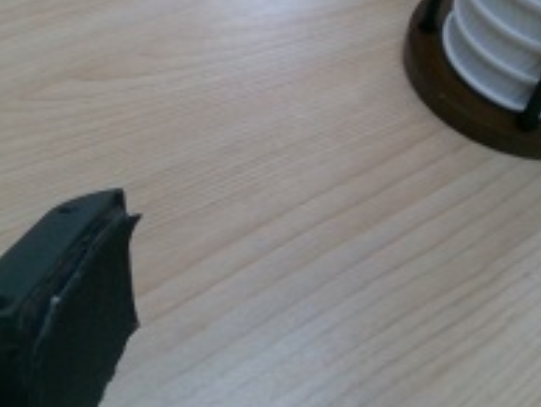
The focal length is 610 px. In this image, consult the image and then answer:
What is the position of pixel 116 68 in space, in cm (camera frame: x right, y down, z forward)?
(-6.6, -5.7, 25.9)

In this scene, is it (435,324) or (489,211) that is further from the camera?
(489,211)

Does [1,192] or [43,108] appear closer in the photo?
[1,192]

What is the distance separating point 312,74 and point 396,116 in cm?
4.1

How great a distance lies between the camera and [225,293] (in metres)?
0.20

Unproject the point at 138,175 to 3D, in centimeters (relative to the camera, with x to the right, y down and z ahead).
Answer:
(-4.9, -1.1, 22.8)

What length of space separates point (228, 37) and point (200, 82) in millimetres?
31

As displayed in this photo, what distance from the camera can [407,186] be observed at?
23.1cm

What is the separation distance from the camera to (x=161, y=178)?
22.8cm

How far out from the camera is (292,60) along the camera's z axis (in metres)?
0.27

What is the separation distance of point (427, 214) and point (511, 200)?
0.04 m

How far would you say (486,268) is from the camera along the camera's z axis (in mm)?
213

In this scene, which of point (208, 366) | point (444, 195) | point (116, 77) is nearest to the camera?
point (208, 366)

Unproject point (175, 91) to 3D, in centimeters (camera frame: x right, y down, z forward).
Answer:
(-3.9, -4.7, 25.3)

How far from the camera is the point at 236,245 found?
0.698ft

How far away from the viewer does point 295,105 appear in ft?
0.83

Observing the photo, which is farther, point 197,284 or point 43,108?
point 43,108

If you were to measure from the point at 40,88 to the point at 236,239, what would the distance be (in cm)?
10.8

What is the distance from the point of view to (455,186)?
0.23m

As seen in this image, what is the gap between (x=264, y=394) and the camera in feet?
0.60

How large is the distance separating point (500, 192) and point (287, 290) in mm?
93

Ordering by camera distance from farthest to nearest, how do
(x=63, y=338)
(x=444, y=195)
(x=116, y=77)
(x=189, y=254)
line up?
(x=116, y=77), (x=444, y=195), (x=189, y=254), (x=63, y=338)

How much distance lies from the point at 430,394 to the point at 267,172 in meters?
0.10
